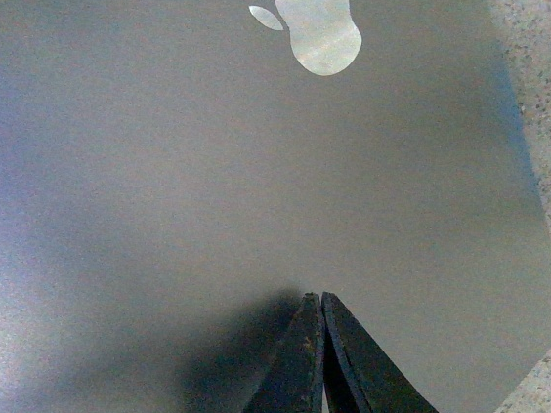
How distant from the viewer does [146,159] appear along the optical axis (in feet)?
0.28

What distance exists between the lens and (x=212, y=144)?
0.10 metres

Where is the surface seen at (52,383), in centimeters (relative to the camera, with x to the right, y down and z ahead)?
(-4.3, 3.4, 7.3)

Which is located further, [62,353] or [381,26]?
[381,26]

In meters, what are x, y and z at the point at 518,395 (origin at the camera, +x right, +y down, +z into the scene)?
(0.120, 0.094, 0.187)

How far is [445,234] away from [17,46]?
0.13 meters

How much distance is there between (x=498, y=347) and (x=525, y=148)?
97 mm

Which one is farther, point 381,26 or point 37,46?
point 381,26

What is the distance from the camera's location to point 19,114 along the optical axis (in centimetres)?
7.4

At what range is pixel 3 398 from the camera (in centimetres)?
6.9

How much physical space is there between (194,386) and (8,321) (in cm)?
4.0

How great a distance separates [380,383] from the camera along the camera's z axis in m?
0.07

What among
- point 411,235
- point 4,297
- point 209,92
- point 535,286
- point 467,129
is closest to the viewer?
point 4,297

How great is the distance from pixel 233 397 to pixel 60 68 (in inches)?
3.22

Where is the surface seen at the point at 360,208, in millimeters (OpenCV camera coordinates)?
(25, 1, 116)

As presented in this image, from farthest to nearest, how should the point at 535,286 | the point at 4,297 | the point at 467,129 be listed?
the point at 535,286 > the point at 467,129 > the point at 4,297

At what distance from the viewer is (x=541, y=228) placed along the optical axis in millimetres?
194

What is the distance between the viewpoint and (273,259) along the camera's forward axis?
0.329 feet

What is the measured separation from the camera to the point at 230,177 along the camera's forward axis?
0.10m

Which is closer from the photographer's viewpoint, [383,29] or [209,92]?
[209,92]

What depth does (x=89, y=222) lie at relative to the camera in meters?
0.08

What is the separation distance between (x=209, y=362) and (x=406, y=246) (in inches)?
2.82

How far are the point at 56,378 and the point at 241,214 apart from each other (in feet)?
0.17
